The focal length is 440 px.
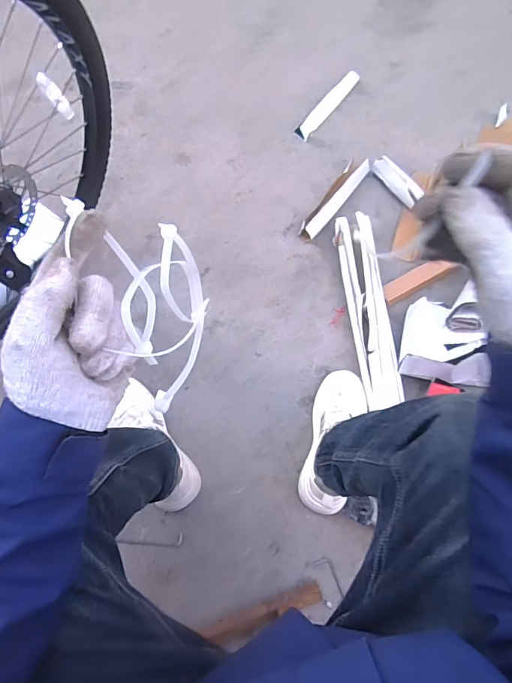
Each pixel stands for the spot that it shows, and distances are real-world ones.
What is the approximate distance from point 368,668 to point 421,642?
3.8cm

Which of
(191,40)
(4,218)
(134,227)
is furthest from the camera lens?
(191,40)

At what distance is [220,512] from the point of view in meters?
0.831

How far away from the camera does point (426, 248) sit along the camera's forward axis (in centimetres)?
31.5

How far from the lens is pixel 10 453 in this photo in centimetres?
29.1

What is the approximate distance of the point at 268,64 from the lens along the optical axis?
1180mm

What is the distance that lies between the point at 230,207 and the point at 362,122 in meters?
0.428

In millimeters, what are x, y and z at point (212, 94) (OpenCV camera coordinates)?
(-115, -648, 1146)

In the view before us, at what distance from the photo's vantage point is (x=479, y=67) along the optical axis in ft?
4.011

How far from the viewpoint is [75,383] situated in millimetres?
302

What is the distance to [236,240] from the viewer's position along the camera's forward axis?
1.039 metres

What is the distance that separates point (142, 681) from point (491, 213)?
0.471 metres

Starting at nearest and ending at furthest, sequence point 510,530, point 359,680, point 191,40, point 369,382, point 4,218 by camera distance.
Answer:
point 359,680, point 510,530, point 4,218, point 369,382, point 191,40

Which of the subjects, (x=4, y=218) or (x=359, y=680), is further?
(x=4, y=218)

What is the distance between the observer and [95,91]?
74.7 cm

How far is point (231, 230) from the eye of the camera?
1046mm

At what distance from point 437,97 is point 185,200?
2.440ft

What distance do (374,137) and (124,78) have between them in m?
0.672

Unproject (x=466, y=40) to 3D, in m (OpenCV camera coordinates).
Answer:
(0.611, -0.874, 1.264)

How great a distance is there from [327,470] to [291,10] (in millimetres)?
1250

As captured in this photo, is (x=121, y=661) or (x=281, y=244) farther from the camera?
(x=281, y=244)

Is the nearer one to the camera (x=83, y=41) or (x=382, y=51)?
(x=83, y=41)

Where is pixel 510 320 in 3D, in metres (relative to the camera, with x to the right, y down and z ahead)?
(0.157, -0.013, 0.269)
